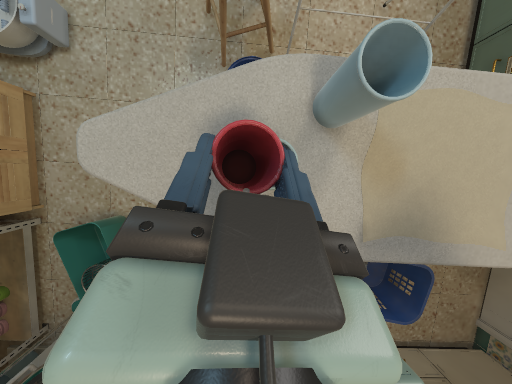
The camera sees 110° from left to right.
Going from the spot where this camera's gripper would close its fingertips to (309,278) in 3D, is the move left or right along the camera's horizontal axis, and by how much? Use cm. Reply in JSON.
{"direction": "right", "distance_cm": 2.0}

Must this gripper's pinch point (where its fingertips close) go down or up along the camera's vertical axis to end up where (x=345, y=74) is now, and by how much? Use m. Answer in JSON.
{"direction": "up", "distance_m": 0.104}

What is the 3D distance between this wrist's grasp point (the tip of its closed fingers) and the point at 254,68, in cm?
23.7

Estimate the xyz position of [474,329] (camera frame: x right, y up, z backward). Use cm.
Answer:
(172.0, -108.2, -142.4)

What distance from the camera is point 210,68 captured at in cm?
111.6

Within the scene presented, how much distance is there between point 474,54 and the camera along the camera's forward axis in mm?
1077

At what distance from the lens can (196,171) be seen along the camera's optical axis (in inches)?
4.13

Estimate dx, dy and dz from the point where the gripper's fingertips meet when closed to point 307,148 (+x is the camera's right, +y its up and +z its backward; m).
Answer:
(0.101, 0.048, -0.174)

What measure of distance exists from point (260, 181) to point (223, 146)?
48mm

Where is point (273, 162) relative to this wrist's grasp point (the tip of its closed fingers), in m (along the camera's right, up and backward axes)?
(0.023, -0.005, -0.004)

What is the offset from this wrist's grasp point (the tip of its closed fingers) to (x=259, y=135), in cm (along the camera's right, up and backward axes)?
(1.1, 1.8, 0.0)

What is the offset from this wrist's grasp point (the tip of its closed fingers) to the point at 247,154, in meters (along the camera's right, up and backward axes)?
(-0.002, 0.014, -0.059)

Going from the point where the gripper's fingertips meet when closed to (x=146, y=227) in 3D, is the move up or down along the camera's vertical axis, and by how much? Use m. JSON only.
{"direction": "down", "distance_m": 0.043}

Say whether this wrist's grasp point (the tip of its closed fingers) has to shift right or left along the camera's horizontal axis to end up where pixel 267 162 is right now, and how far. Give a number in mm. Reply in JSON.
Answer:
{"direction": "right", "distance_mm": 19}

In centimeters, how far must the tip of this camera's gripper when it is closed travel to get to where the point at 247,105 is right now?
20.1

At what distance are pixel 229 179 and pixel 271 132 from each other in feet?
0.293

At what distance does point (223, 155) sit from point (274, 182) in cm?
8.1

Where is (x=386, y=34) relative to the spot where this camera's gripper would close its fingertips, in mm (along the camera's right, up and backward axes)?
(148, 139, -40)

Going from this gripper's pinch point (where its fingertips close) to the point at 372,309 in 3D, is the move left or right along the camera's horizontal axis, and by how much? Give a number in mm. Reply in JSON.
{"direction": "right", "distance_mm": 47}

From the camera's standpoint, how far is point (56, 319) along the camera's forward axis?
126.9 cm
